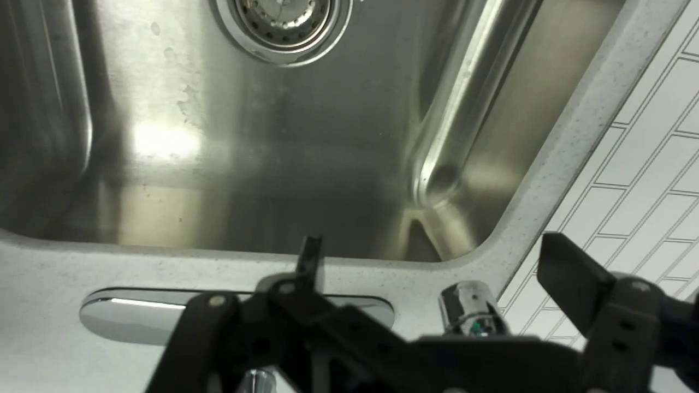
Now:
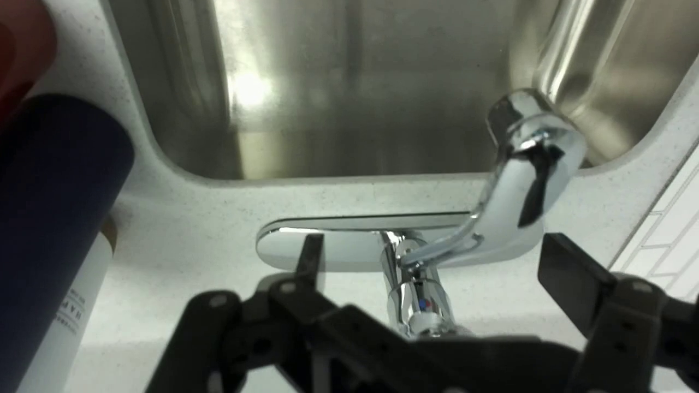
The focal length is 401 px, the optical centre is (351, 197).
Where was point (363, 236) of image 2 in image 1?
hidden
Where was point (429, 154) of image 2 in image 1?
[299, 227]
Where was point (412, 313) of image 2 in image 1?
out of view
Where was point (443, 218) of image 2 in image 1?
hidden
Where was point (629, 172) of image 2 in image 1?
[472, 270]
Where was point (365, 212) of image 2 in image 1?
[208, 287]
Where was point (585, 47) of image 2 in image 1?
[453, 144]
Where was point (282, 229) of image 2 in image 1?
[112, 299]
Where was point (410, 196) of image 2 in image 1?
[257, 275]
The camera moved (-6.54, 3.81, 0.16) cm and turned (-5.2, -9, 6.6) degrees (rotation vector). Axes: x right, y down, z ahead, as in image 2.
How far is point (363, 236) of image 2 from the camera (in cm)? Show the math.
In image 1: hidden, so can't triangulate
Depth by eye: about 33.7 cm
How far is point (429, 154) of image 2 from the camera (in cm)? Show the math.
In image 1: (299, 227)
Lens distortion: small
Corrected for the turn = (299, 227) rotated by (5.2, 9, -6.6) degrees = (364, 193)
Shift in x = 364 - 429 = -65 px
Pixels from centre = 364 - 351 = 13 px
Depth = (focal length * move right - pixels from centre * move ahead) / shift = (401 * (-6.54) - 13 * 0.16) / (-65) = (-2622.54 - 2.08) / (-65) = -2624.62 / (-65) = 40.4 cm
